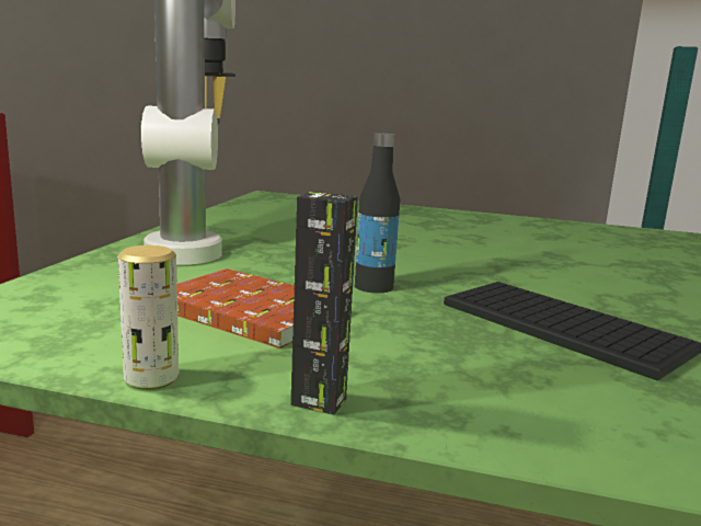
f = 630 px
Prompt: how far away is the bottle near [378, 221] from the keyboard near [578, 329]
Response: 12.1 inches or so.

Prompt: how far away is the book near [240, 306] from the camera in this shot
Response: Roughly 31.2 inches.

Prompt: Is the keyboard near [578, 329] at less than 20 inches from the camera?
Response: no

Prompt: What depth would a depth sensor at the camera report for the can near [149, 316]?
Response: Close to 23.3 inches.

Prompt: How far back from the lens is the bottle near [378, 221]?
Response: Its depth is about 35.9 inches.

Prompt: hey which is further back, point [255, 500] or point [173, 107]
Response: Point [255, 500] is deeper.

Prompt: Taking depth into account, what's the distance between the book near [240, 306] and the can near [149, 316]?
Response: Roughly 8.2 inches.

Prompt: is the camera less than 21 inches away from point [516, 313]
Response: no

